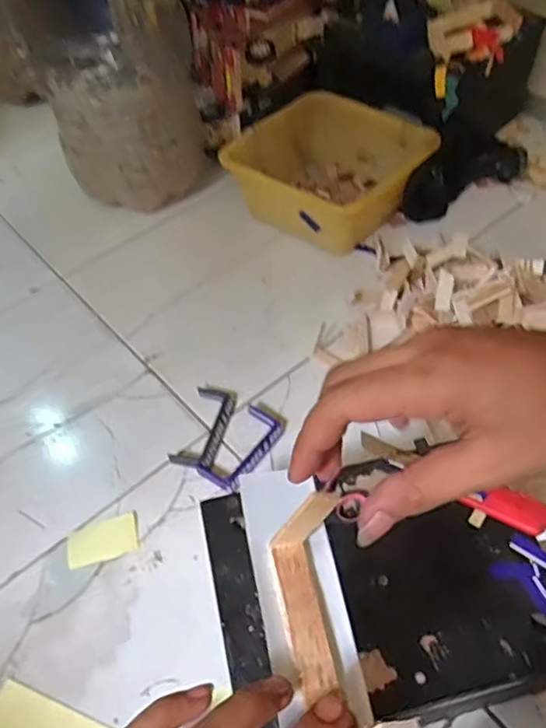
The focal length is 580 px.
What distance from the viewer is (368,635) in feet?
1.498

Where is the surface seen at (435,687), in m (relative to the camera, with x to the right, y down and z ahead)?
(0.122, 0.241, 0.434)

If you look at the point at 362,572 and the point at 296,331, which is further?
the point at 296,331

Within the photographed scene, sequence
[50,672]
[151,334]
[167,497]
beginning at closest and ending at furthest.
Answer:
1. [50,672]
2. [167,497]
3. [151,334]

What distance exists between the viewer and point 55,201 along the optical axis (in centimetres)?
105.9

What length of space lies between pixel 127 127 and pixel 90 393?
402 mm

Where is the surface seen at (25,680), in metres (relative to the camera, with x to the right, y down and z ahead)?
(-0.241, 0.308, 0.567)

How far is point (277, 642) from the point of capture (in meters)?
0.275

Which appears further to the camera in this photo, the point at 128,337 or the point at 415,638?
the point at 128,337

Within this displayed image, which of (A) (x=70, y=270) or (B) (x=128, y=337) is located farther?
(A) (x=70, y=270)

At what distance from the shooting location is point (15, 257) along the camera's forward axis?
956mm

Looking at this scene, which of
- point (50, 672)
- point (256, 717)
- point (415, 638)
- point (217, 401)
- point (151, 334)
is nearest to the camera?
point (256, 717)

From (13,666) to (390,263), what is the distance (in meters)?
0.690

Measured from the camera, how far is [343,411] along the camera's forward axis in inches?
9.70

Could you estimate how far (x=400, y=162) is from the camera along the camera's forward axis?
0.971 meters

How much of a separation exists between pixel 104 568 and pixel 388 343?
0.457 metres

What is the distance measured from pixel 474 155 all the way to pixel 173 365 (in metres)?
0.626

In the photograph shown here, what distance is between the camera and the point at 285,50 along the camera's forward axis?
1006mm

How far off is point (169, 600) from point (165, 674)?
0.070 metres

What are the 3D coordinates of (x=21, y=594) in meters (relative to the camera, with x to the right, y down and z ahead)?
(-0.270, 0.247, 0.625)

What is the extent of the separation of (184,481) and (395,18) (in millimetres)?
792

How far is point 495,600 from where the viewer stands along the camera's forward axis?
0.472 m

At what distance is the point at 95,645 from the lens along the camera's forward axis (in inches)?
23.00
